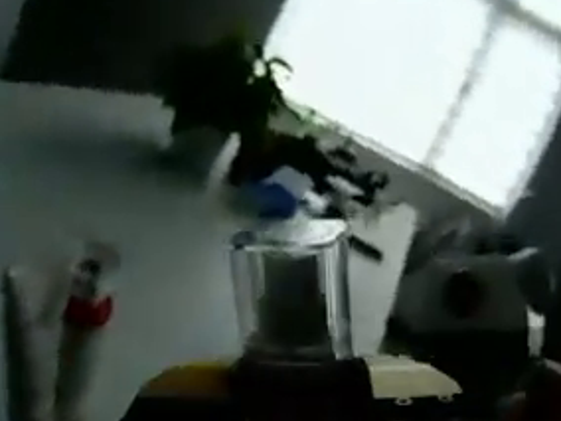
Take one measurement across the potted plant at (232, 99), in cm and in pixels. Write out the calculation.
Real size: about 27.4 cm
Edges: (174, 113), (280, 89)
Size in pixels = sqrt((280 - 174)^2 + (113 - 89)^2) = 109 px
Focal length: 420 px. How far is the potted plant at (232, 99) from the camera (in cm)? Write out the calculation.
Depth = focal length * real size / size in pixels = 420 * 27.4 / 109 = 105.6 cm
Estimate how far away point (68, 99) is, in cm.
112.2
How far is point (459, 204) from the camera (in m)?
2.087
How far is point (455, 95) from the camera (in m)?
2.099
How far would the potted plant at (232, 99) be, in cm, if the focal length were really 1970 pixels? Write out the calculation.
Depth = focal length * real size / size in pixels = 1970 * 27.4 / 109 = 495.2 cm
